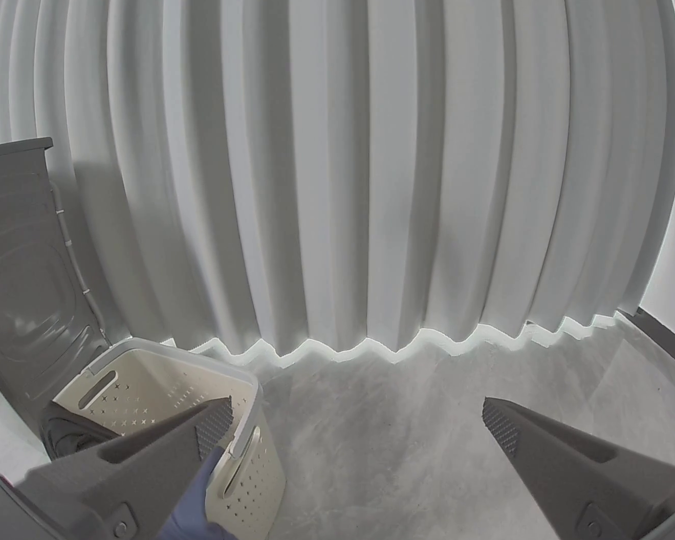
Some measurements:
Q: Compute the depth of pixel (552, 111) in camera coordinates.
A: Pixel (552, 111) sits about 55.7 cm away.
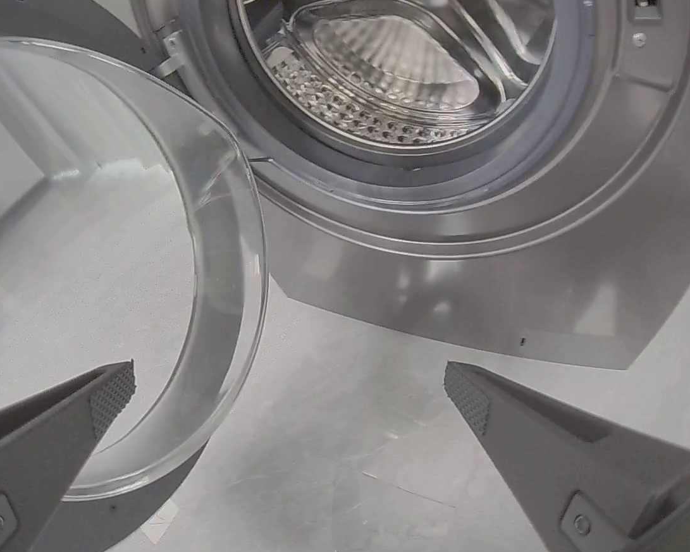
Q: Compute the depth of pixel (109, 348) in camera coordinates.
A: Pixel (109, 348) sits about 76.6 cm away.
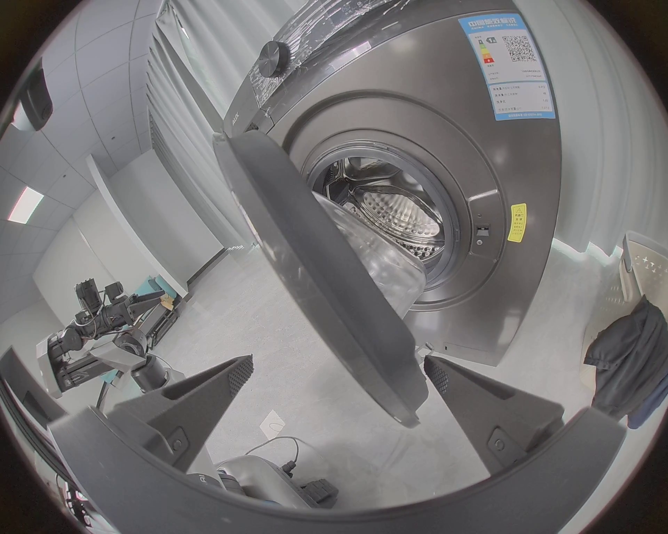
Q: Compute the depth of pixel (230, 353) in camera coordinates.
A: Pixel (230, 353) sits about 98.5 cm away.
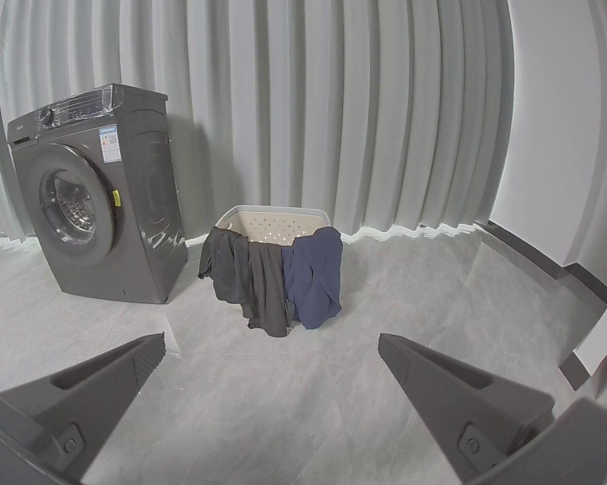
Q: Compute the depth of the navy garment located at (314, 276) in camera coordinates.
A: The navy garment located at (314, 276) sits about 68.9 cm away.
